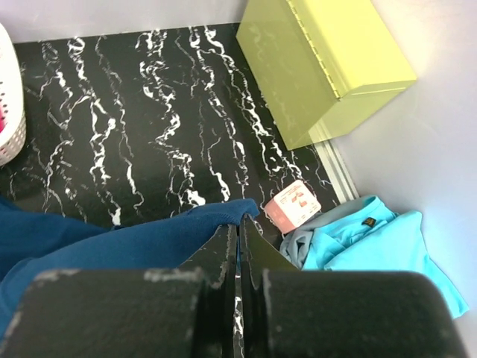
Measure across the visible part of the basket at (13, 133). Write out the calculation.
Actual size: about 15.7 cm
Edge pixels: (13, 45), (13, 158)
Size in pixels = 158 - 45 = 113 px
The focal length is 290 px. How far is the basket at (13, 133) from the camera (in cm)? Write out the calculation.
Depth = focal length * actual size / size in pixels = 290 * 15.7 / 113 = 40.3 cm
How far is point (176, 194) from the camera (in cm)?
48.2
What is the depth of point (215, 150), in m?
0.524
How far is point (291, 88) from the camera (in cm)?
49.5
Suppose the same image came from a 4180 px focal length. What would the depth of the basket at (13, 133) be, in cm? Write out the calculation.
Depth = focal length * actual size / size in pixels = 4180 * 15.7 / 113 = 580.8 cm
